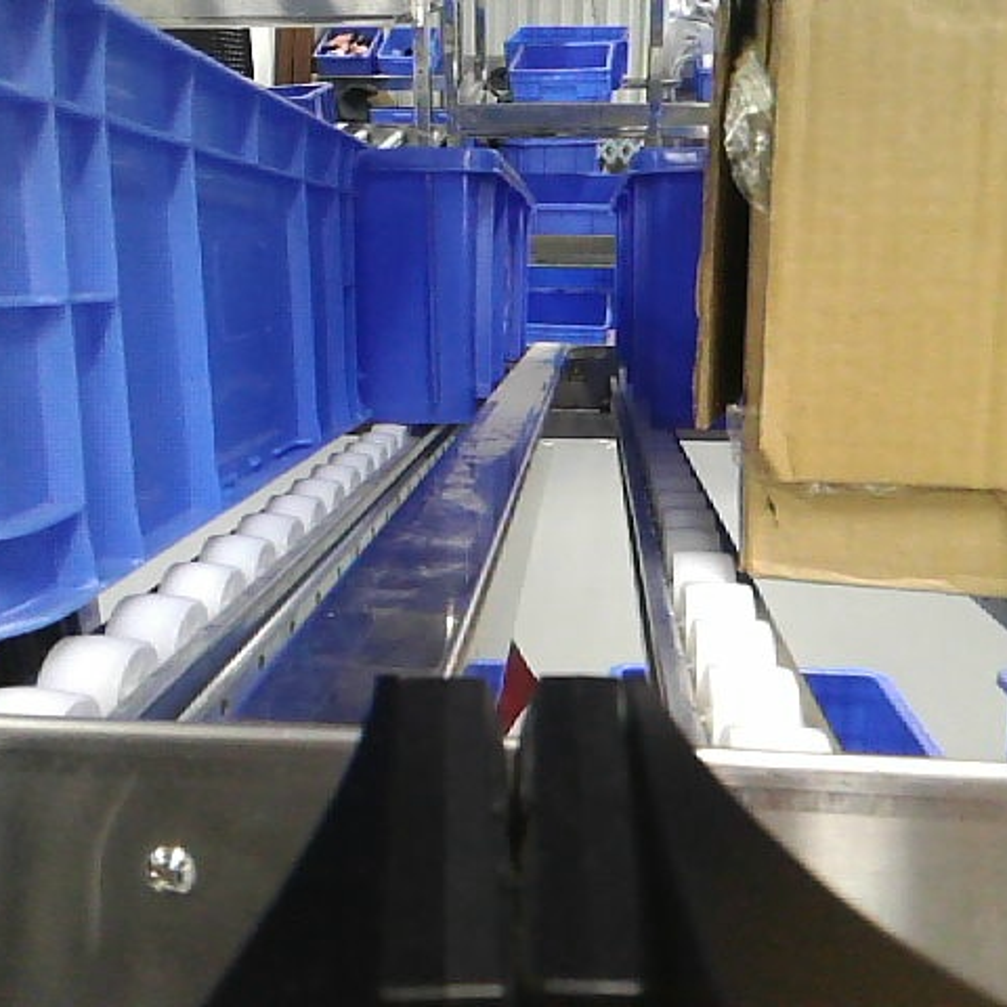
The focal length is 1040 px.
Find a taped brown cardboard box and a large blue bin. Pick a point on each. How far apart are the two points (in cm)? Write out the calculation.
Taped brown cardboard box: at (963, 378), depth ≈ 30.5 cm
Large blue bin: at (441, 225), depth ≈ 60.2 cm
Offset across the image ≈ 20.7 cm
Depth offset = 60.2 - 30.5 = 29.7 cm
Total distance = √(offset across the image² + depth offset²) = √(20.7² + 29.7²) = 36.2 cm
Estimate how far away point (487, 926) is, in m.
0.074
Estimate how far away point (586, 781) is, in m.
0.092
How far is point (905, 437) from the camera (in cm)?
31.2
